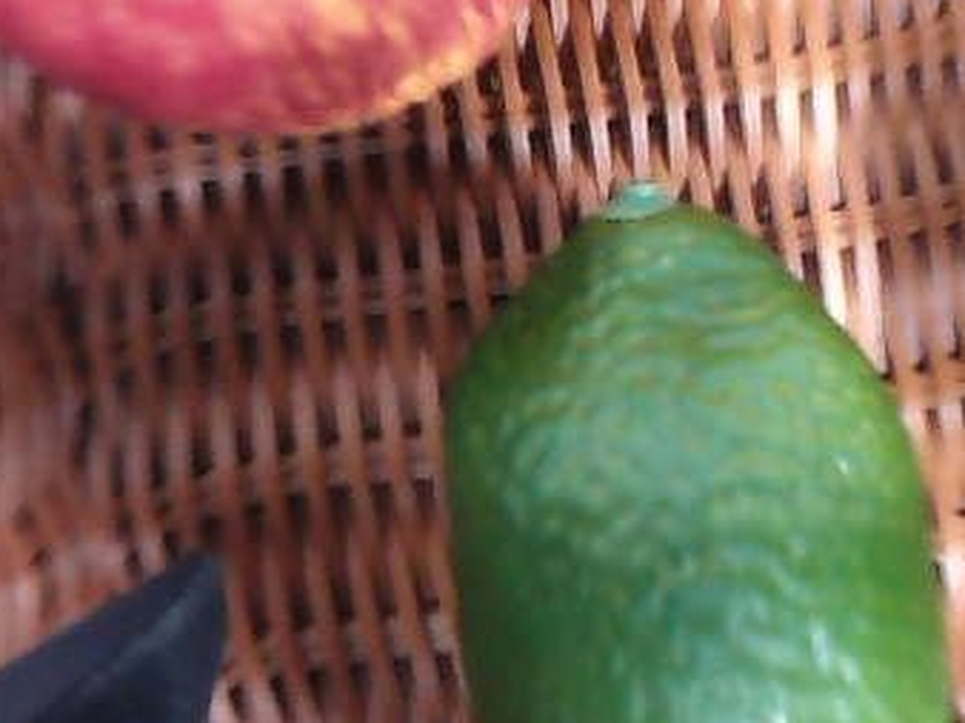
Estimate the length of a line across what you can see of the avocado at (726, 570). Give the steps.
Real span ≈ 4.9 cm
Edges: (458, 600), (934, 547)
Span in pixels = sqrt((934 - 458)^2 + (600 - 547)^2) = 479 px
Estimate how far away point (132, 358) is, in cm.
16.7
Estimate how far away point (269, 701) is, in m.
0.17
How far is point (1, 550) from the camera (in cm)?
15.2
